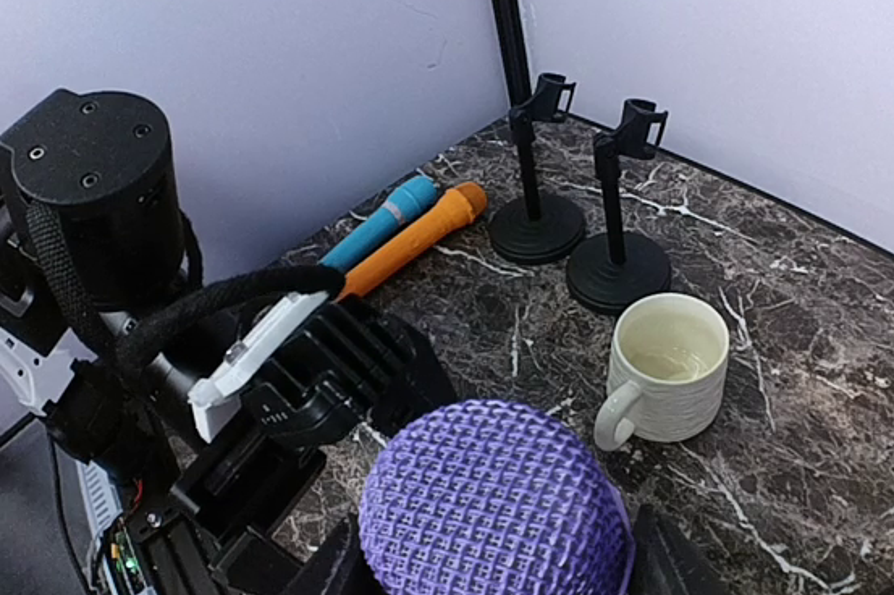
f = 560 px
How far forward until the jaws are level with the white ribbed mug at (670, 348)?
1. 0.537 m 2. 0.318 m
2.
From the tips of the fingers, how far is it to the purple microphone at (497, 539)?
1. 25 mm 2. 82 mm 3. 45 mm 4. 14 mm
1.
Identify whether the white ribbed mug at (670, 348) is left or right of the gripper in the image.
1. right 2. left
1.
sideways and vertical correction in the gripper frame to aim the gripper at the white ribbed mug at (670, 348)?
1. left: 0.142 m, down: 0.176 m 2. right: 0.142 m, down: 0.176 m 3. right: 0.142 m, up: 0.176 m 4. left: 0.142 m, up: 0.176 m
2.
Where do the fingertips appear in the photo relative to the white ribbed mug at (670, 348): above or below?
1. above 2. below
2.
